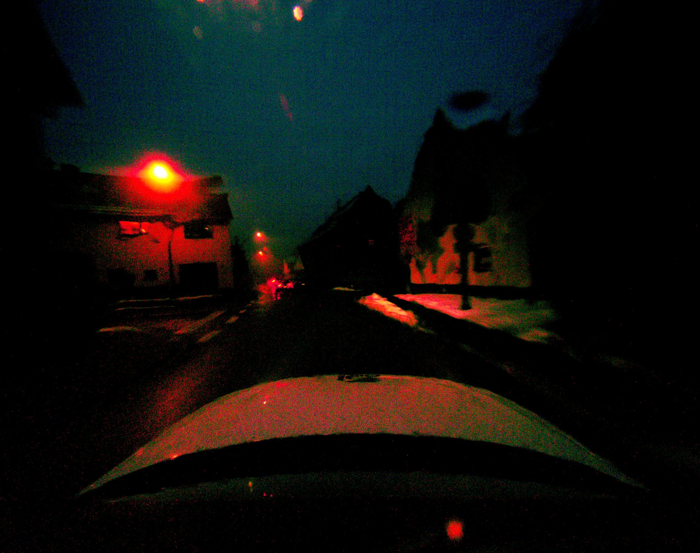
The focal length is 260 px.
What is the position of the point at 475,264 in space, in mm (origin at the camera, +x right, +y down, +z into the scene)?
(5967, -495, 12950)

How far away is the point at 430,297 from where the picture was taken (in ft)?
39.6

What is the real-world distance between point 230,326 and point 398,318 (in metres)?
5.62

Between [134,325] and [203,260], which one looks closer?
[134,325]

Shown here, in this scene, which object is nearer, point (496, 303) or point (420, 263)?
point (496, 303)

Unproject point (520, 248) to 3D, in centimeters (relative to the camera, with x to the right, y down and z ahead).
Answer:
(689, -110, 1093)

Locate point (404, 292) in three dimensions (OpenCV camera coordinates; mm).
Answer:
(3209, 1131, 16902)

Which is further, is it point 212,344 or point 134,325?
point 134,325

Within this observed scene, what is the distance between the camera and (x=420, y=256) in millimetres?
16650

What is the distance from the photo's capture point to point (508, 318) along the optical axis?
24.4ft

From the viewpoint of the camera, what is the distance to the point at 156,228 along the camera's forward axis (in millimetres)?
18461

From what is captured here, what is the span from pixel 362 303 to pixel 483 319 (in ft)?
24.2

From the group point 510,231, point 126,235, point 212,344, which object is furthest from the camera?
point 126,235

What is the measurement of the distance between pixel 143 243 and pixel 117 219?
202 cm

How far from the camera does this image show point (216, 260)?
20.3 m

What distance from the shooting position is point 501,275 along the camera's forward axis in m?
11.8

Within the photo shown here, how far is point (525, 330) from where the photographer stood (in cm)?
612

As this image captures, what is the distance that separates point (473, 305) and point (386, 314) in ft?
10.2

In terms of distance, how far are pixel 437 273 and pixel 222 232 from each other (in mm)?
16404

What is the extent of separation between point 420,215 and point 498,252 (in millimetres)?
5832

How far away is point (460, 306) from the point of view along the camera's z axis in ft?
31.1

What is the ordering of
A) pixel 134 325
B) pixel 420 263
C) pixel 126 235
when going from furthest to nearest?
pixel 126 235
pixel 420 263
pixel 134 325

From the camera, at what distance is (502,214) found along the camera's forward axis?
11518 millimetres
